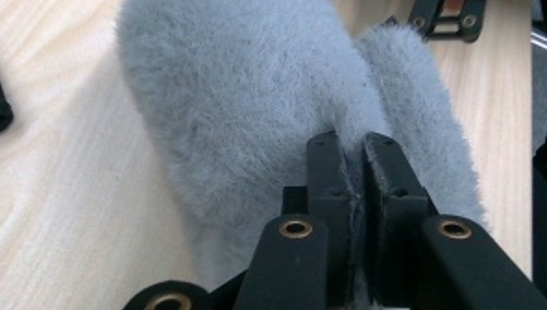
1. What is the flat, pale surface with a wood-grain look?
It is a light wooden or wood-effect tabletop.
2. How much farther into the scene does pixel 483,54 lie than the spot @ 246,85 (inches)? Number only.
4.9
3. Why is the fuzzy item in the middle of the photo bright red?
It isn't bright red; the fuzzy item is grey.
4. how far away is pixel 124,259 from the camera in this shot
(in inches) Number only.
6.5
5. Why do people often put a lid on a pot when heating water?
A lid keeps the heat in, so the water boils faster.
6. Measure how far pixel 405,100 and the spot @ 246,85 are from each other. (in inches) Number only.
2.1
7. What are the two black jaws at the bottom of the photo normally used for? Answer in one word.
Gripping
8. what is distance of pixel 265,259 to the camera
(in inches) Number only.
2.6
